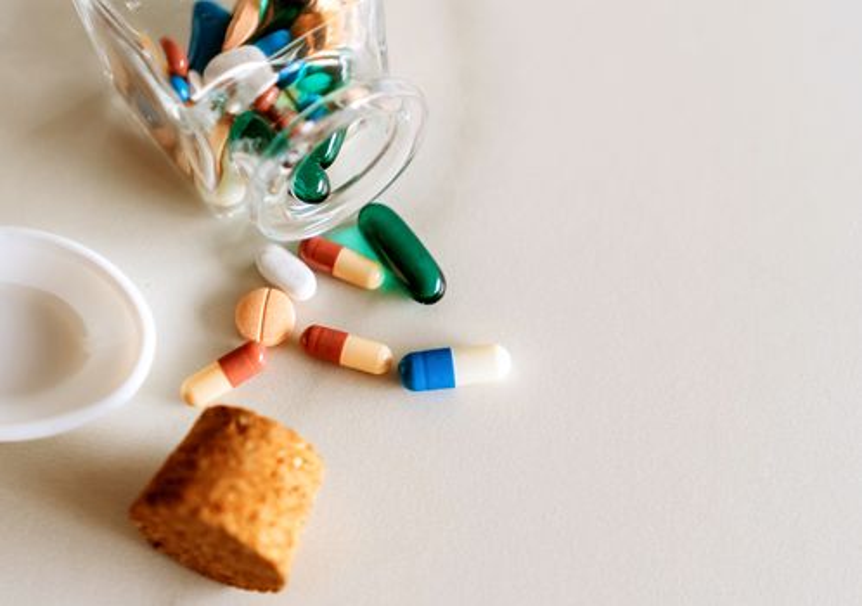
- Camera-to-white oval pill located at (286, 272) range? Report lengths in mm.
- approx. 304mm
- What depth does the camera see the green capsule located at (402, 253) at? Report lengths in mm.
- approx. 306mm
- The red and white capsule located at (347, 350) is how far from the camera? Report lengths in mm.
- approx. 300mm
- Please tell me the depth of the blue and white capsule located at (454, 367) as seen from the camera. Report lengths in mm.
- approx. 301mm
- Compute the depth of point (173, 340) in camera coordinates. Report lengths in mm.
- approx. 302mm
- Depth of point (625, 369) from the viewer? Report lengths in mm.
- approx. 310mm
